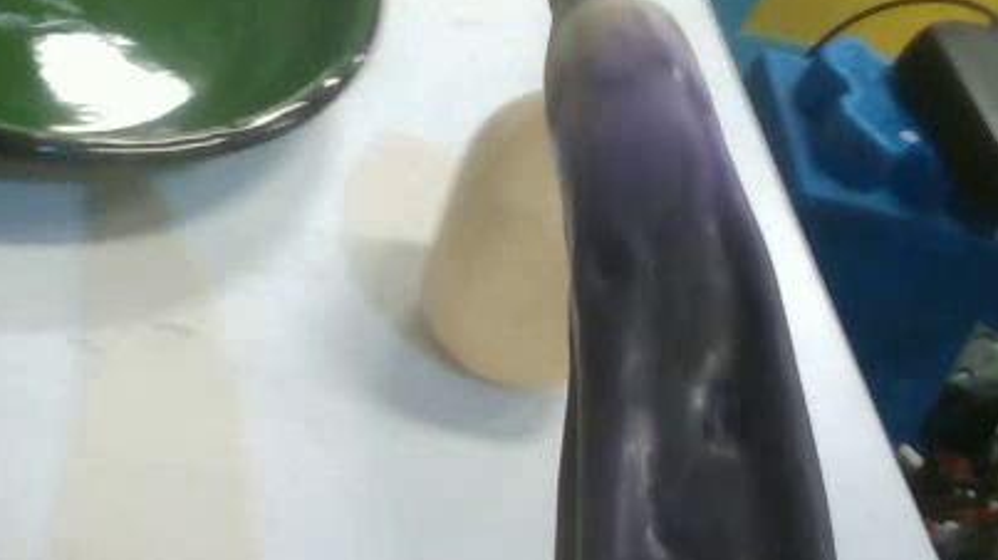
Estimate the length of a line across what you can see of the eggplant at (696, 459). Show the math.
True size ≈ 3.0 cm
Edge pixels: (561, 474), (813, 448)
Size in the image = √((813 − 561)² + (474 − 448)²) = 253 px
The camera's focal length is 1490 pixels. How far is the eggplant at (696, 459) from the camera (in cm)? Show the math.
Depth = focal length × true size / size in the image = 1490 × 3.0 / 253 = 17.7 cm
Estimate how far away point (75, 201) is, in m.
0.407
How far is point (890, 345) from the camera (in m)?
1.108
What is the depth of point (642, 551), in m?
0.172
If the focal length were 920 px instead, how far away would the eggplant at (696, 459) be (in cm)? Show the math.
Depth = focal length × true size / size in the image = 920 × 3.0 / 253 = 10.9 cm
